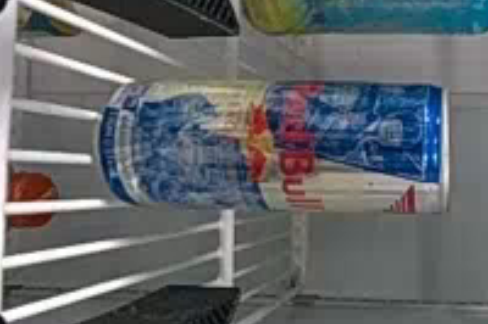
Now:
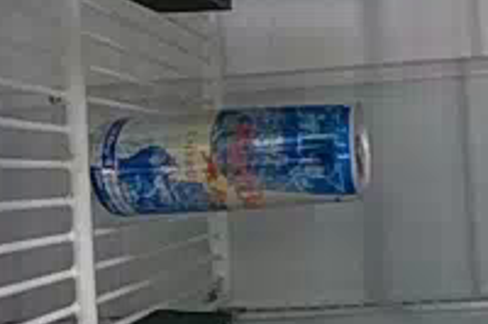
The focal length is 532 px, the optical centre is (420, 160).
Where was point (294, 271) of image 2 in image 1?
[360, 267]
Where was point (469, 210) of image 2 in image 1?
out of view
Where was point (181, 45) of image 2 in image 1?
[284, 66]
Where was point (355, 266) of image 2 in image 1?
[413, 268]
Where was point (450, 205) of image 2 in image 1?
out of view
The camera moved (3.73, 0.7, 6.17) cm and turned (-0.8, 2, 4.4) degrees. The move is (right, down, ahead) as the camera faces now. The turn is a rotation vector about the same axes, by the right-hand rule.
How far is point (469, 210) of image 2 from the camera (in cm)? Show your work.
Same point in image 1: out of view, so can't triangulate
Estimated depth ≈ 43.4 cm
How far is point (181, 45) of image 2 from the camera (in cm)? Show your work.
Same point in image 1: (284, 66)
Lens distortion: small
Corrected for the turn = (284, 66) rotated by (0.8, -2, -4.4) degrees = (256, 69)
Shift in x = 256 - 181 = 75 px
Pixels from centre = 256 - 420 = -164 px
Depth = (focal length × move right - pixels from centre × move ahead) / shift = (532 × 3.73 - (-164) × 6.17) / 75 = (1984.36 - (-1011.88)) / 75 = 2996.24 / 75 = 39.9 cm
